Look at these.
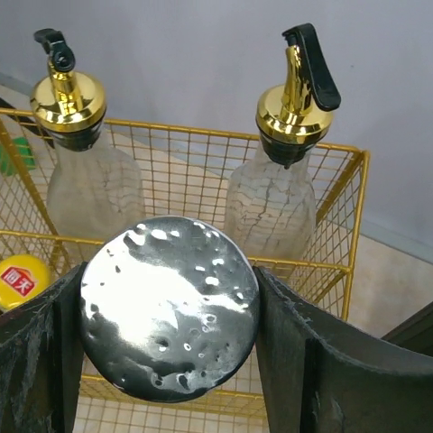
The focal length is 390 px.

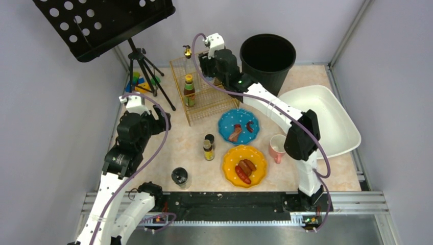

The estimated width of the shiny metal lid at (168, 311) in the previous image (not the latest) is 5.3 cm.
